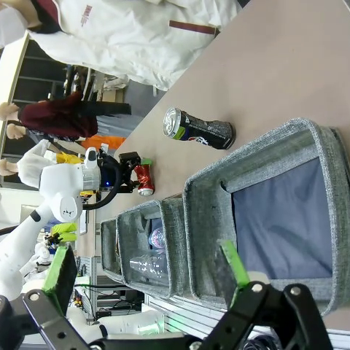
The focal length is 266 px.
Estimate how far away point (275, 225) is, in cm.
36.7
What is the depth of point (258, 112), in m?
0.423
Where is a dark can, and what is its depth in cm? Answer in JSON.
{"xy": [199, 127], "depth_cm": 46.0}
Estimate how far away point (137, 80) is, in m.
0.919
